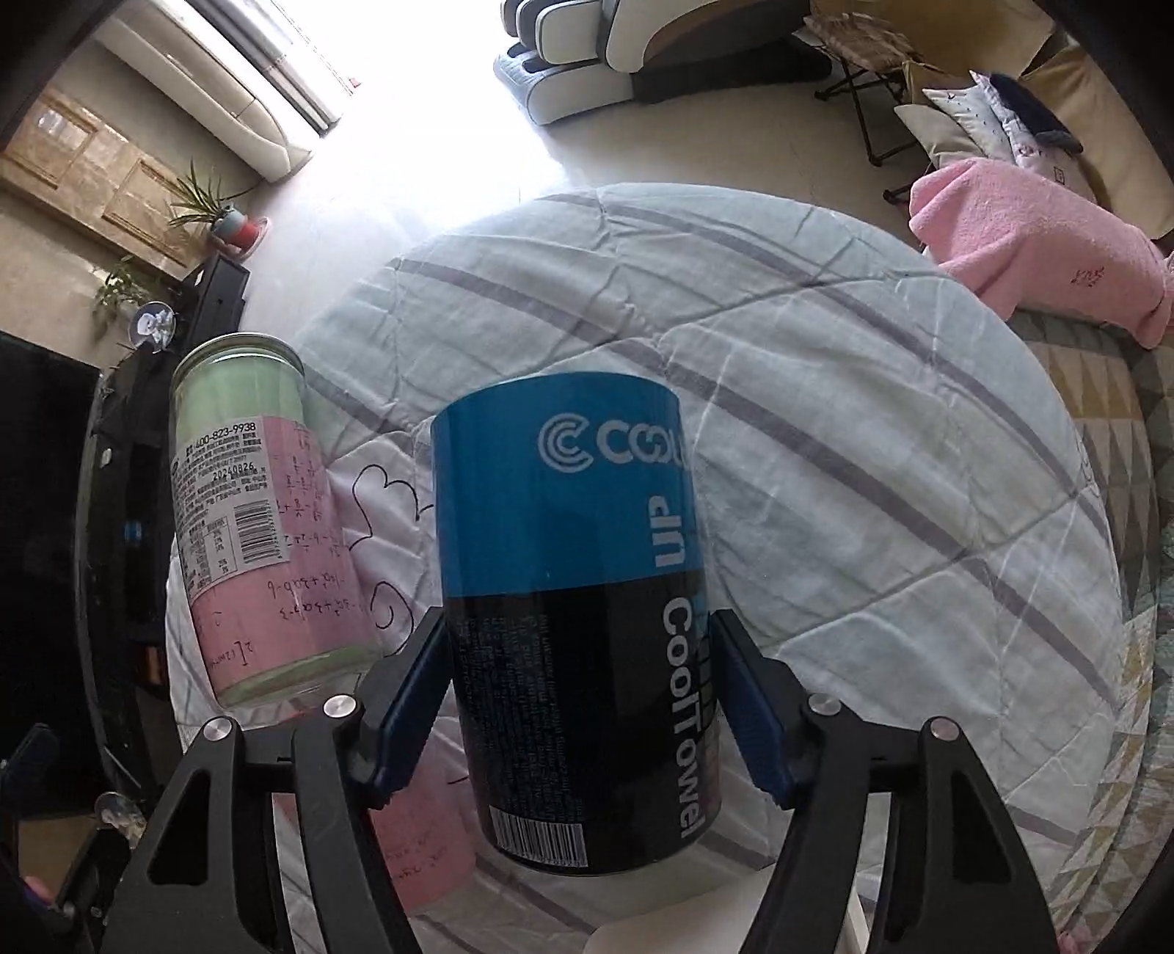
How far does the camera sit from the can seen at x=572, y=574?
=> 86 mm
What's the grasp width for the can seen at x=572, y=574?
=> 58 mm
